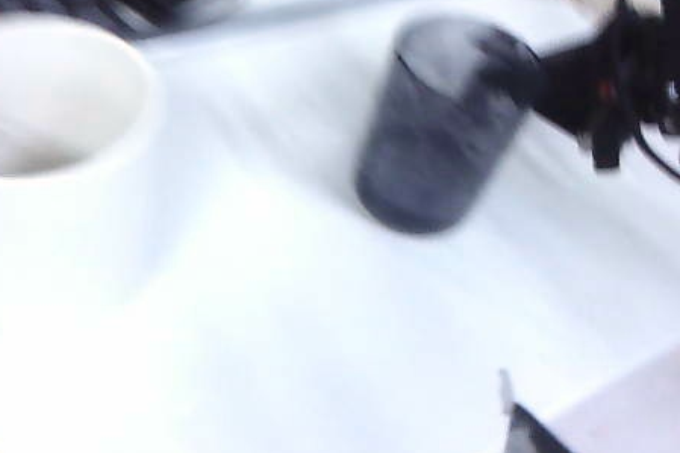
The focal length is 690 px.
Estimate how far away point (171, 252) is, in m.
0.343
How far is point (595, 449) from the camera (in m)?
0.322
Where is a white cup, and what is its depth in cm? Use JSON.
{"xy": [23, 117], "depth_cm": 28.7}
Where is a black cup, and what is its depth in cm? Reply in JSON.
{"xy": [439, 67], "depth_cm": 35.9}
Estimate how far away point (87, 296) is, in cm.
27.9
